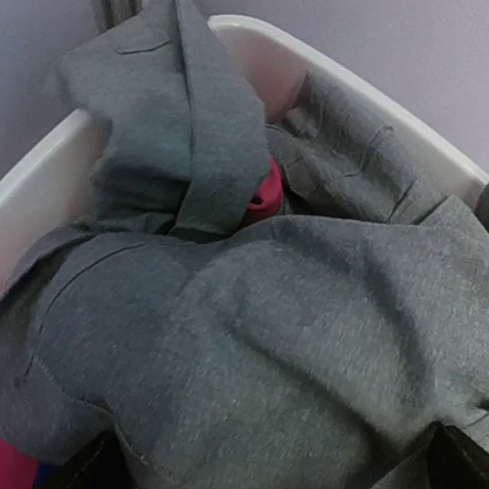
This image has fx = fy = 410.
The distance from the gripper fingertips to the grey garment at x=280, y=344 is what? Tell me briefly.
The distance separating the grey garment at x=280, y=344 from the fingertips is 30 millimetres.
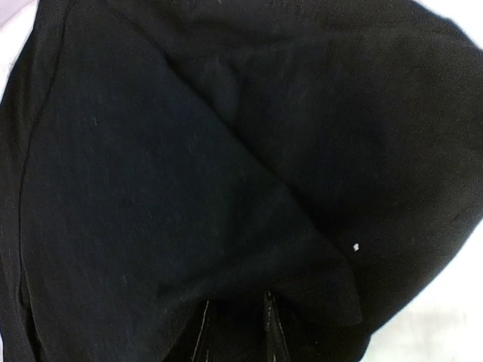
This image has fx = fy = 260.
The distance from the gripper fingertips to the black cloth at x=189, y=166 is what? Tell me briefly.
The distance separating the black cloth at x=189, y=166 from the fingertips is 63 millimetres.
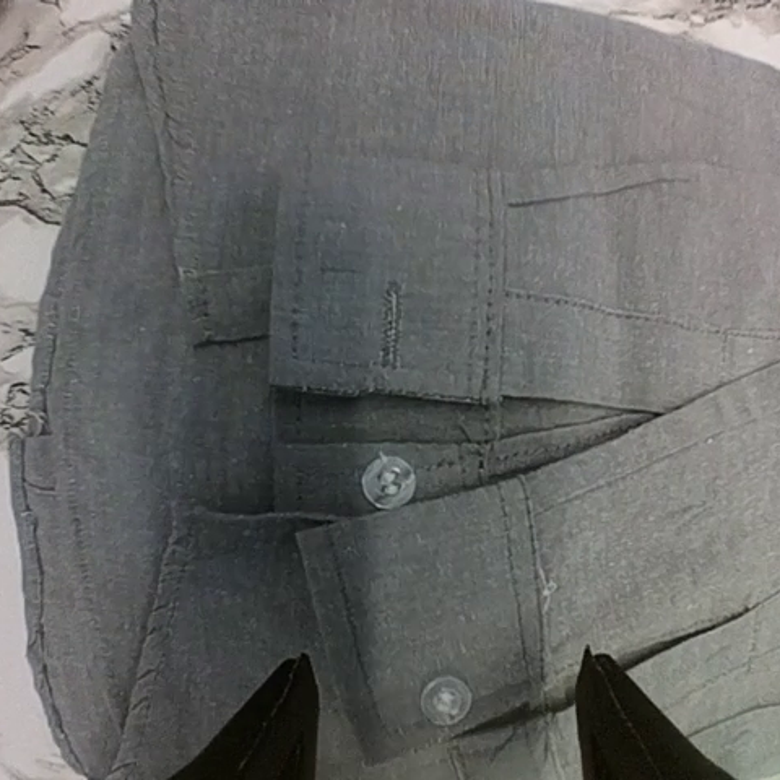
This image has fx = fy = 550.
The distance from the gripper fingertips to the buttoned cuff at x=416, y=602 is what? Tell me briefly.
The distance separating the buttoned cuff at x=416, y=602 from the fingertips is 27 millimetres.
